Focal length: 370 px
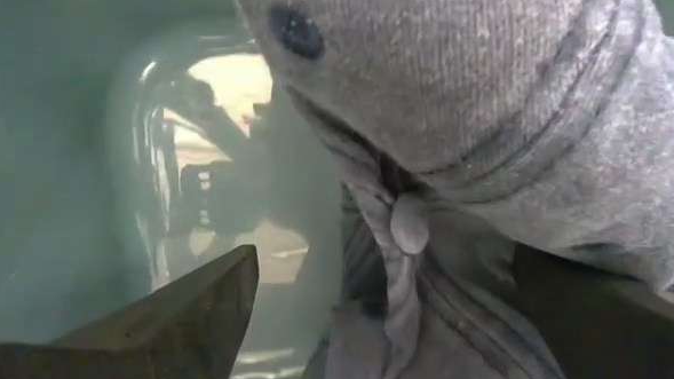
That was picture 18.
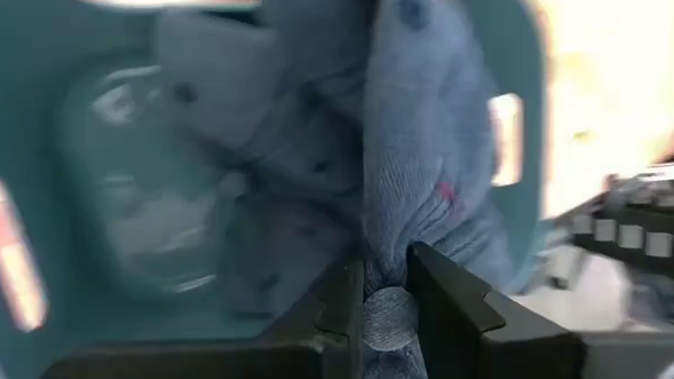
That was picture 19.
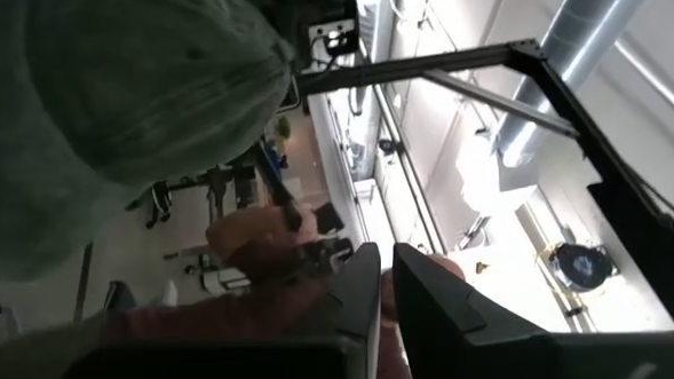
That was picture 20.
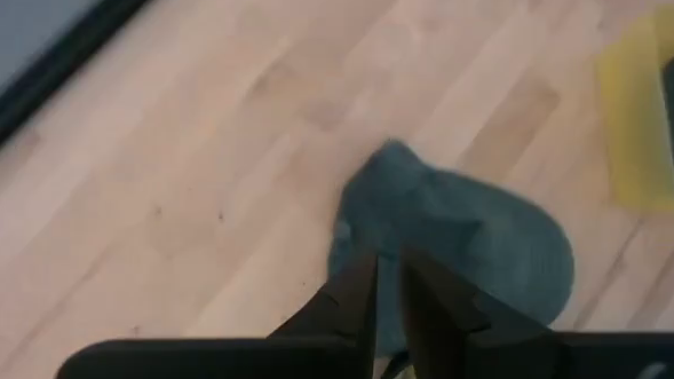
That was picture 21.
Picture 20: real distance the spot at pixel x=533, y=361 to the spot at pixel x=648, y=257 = 662 mm
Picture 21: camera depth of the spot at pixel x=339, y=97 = 335 mm
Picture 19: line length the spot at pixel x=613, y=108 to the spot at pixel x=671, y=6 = 154 mm
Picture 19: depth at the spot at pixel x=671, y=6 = 453 mm
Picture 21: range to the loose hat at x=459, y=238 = 284 mm
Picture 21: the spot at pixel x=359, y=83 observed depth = 338 mm
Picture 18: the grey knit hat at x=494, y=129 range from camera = 52 mm
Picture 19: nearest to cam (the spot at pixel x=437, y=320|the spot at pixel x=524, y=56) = The spot at pixel x=437, y=320
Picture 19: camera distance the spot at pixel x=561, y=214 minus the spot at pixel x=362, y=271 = 351 mm
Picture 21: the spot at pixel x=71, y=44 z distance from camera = 297 mm
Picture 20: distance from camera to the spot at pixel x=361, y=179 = 5545 mm
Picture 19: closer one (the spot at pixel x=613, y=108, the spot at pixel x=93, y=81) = The spot at pixel x=93, y=81
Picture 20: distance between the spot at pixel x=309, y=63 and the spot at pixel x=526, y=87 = 2125 mm
